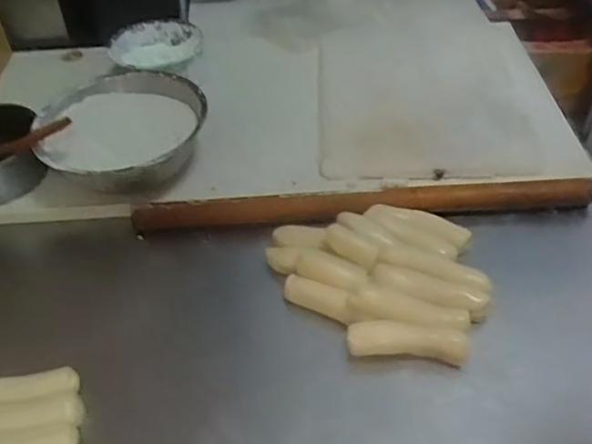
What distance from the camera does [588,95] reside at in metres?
2.171

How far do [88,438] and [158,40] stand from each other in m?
0.624

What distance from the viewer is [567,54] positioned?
2.085 metres

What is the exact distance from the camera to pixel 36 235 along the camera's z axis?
0.751 m

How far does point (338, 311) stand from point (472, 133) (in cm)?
31.6

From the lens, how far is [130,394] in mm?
573

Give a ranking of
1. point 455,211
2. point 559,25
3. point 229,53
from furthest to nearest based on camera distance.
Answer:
point 559,25 > point 229,53 > point 455,211

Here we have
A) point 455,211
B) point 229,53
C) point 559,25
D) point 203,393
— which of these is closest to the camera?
point 203,393

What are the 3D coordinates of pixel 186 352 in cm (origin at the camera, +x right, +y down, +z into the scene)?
(-10.6, 12.6, 60.4)

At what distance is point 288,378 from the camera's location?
0.590m

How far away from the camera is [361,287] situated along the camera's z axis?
61.2 cm

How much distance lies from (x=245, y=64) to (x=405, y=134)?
31.2 centimetres

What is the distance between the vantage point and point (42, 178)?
0.737 m

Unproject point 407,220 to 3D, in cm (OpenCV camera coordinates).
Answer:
(12.2, -0.1, 68.5)

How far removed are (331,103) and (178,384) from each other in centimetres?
58.9

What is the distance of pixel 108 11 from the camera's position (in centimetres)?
102.2

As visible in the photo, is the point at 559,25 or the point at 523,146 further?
the point at 559,25

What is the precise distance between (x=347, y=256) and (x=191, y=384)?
0.661 ft

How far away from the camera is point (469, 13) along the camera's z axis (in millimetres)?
1063

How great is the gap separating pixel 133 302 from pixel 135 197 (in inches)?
5.52

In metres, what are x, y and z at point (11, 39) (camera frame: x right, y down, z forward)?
(-0.466, -0.299, 1.028)

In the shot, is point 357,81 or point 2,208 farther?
point 357,81

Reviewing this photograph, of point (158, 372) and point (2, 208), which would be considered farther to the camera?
point (2, 208)
